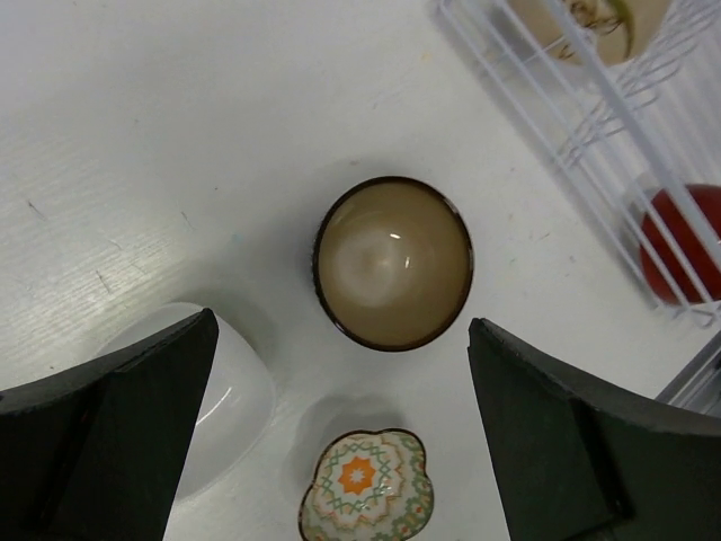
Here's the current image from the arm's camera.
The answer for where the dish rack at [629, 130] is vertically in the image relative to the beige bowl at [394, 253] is up.
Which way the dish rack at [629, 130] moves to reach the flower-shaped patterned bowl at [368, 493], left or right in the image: left.
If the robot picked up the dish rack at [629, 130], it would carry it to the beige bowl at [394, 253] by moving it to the left in the frame.
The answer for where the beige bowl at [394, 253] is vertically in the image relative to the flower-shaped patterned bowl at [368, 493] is up.
